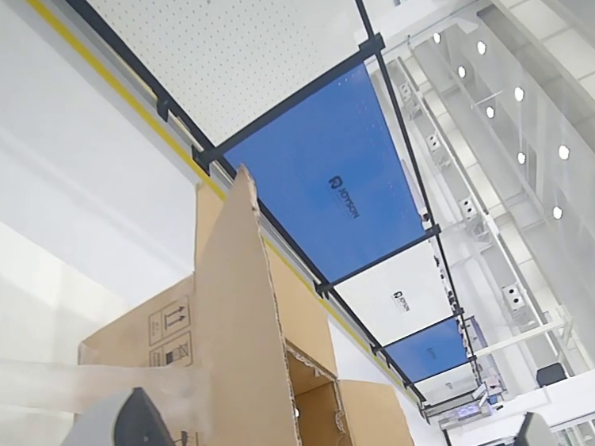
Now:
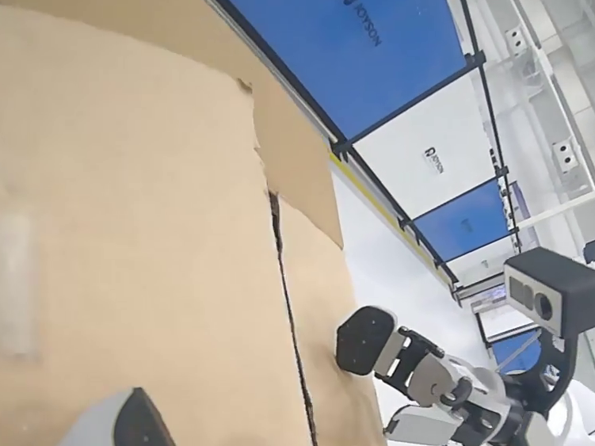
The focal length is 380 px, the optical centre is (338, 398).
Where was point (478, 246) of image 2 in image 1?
[442, 371]
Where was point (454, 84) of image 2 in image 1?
[417, 246]
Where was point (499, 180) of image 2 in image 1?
[457, 317]
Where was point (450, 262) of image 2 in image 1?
[418, 383]
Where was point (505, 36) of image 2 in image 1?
[458, 204]
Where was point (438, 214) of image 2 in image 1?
[406, 343]
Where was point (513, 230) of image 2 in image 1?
[472, 358]
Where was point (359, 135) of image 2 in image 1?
[339, 279]
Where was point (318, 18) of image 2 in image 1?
[310, 196]
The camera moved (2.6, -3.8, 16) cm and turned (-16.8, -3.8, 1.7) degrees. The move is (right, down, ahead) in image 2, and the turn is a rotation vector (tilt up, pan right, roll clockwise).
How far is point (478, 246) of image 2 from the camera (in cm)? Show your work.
Same point in image 1: (442, 371)
Lens distortion: small
Without the rotation = (442, 371) rotated by (16.8, 3.8, -1.7) degrees = (475, 247)
Parallax in x = 475 − 478 = -3 px, too small to triangulate
Depth by eye ≈ 450.2 cm
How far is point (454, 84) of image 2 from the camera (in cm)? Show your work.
Same point in image 1: (417, 246)
Lens distortion: too large to triangulate
Depth by eye ≈ 236.3 cm
